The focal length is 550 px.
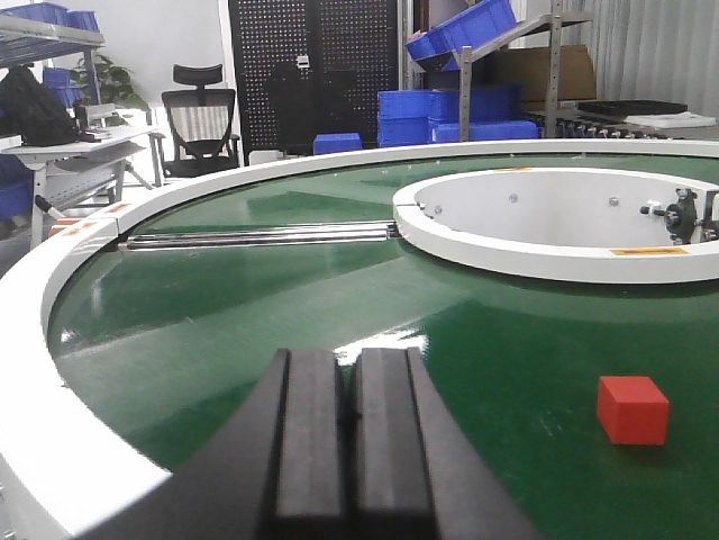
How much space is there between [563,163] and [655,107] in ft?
5.239

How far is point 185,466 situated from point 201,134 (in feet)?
13.377

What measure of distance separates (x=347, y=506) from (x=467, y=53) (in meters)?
2.507

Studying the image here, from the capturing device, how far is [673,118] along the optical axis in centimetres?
248.1

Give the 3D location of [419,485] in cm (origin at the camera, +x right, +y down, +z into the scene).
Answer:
(1.1, 3.5, 8.0)

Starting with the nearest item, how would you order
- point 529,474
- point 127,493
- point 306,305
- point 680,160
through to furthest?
point 127,493, point 529,474, point 306,305, point 680,160

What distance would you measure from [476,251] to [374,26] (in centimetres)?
392.2

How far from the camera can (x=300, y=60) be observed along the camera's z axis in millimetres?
4362

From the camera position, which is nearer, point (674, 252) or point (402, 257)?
point (674, 252)

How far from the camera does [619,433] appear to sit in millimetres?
387

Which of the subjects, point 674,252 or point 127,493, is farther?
point 674,252

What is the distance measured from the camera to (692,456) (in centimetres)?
37.4

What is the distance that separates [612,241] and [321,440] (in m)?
1.171

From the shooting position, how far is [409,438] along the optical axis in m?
0.090

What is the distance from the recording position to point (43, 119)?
119.02 inches

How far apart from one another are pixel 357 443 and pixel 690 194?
3.537 ft

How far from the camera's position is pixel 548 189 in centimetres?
120.1

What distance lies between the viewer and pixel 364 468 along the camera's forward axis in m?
0.083

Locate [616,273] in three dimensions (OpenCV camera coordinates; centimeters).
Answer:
(31.2, 3.4, 64.9)

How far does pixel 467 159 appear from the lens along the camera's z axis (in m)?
1.687

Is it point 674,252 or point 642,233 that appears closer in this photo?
point 674,252

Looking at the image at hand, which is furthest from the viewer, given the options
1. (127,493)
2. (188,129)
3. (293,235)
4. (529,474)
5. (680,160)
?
(188,129)

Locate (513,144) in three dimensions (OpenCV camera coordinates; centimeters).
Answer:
(51.3, -30.6, 171.3)
